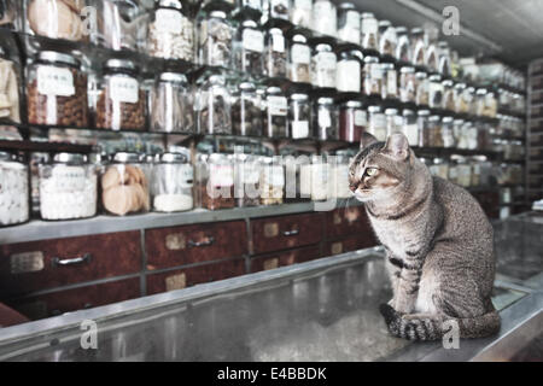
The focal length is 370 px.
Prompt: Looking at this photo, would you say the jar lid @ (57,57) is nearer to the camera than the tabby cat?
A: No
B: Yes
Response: A

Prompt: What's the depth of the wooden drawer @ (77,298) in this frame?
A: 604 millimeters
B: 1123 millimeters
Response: B

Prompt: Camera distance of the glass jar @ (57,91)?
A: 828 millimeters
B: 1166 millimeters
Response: B

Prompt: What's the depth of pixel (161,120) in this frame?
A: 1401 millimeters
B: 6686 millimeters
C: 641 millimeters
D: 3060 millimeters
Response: A

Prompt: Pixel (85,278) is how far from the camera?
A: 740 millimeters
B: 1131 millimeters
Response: B

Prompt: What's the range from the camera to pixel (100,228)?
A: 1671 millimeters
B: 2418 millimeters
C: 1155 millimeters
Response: C

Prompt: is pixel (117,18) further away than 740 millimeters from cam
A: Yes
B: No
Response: A

